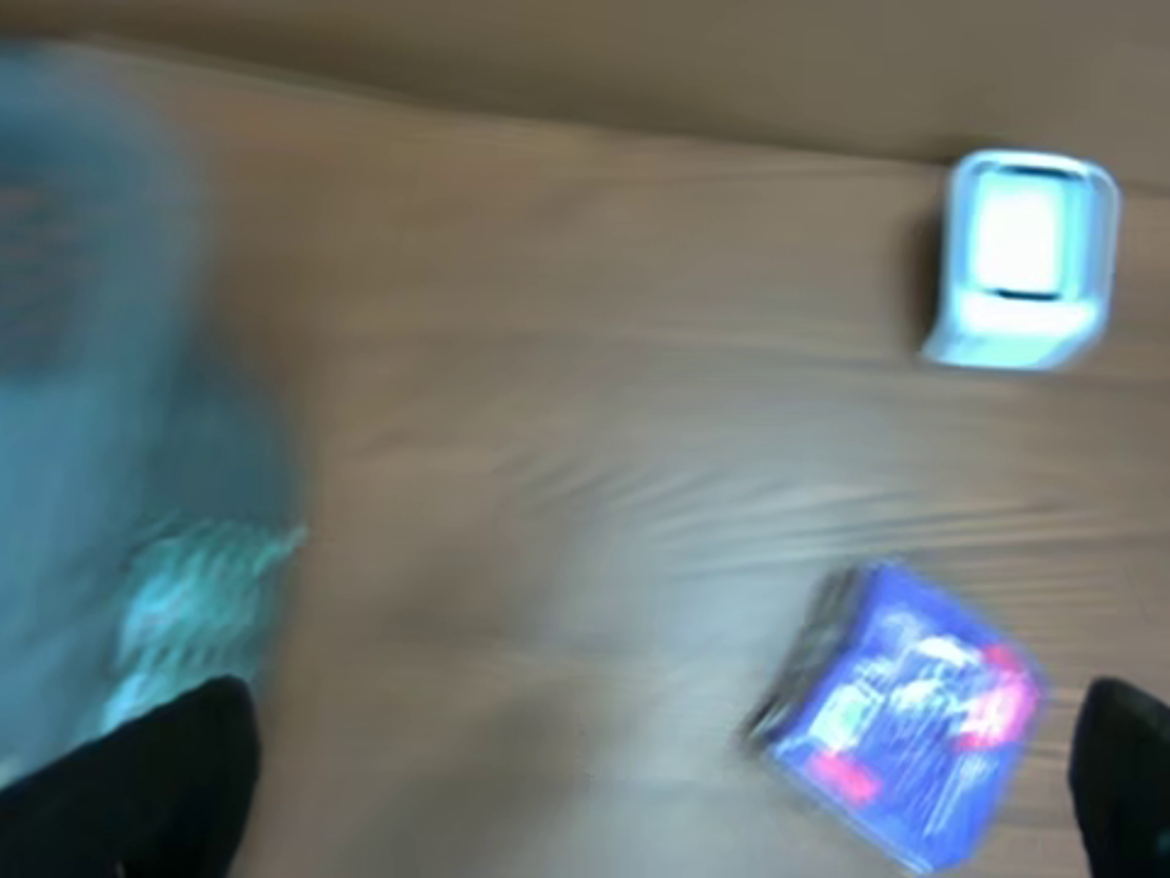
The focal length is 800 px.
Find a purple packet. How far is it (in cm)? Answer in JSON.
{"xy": [895, 715], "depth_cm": 43.2}
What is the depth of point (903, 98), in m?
0.547
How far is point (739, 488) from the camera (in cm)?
51.8
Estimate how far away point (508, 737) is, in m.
0.467
